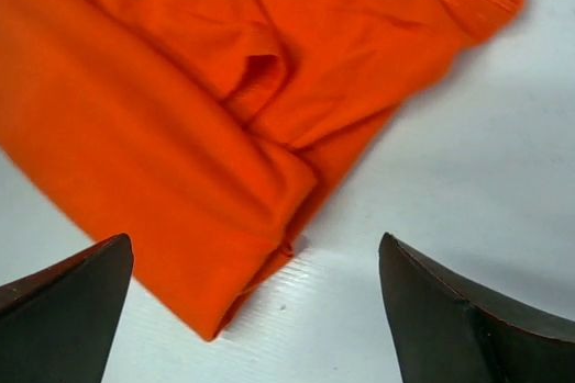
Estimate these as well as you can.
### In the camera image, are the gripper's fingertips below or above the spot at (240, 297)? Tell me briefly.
In the camera image, the gripper's fingertips are above the spot at (240, 297).

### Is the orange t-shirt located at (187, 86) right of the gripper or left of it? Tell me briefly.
Left, as far as I can tell.

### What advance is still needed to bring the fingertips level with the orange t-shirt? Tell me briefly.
The orange t-shirt: 117 millimetres.

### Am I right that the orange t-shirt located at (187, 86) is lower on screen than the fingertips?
No.

